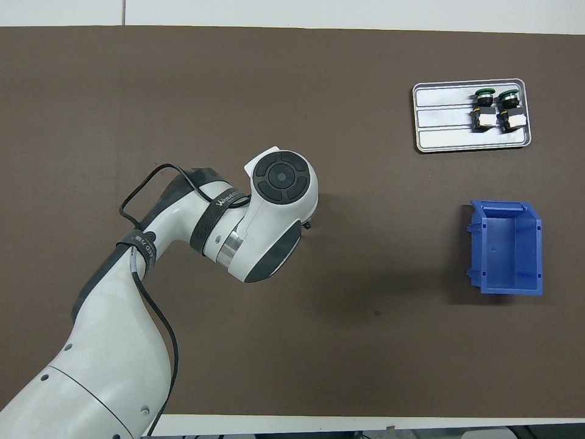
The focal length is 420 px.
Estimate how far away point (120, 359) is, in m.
0.377
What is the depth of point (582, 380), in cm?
82.5
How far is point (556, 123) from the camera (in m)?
0.876
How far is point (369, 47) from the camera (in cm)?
88.2
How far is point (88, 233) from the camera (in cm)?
84.3
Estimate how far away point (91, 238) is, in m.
0.842
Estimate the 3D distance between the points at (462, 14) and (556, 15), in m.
0.202
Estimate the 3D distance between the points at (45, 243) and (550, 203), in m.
1.030
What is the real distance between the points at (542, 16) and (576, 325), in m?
0.649
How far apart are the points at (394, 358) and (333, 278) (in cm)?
19.8
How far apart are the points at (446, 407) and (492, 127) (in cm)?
57.2
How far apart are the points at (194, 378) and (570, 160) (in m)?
0.882
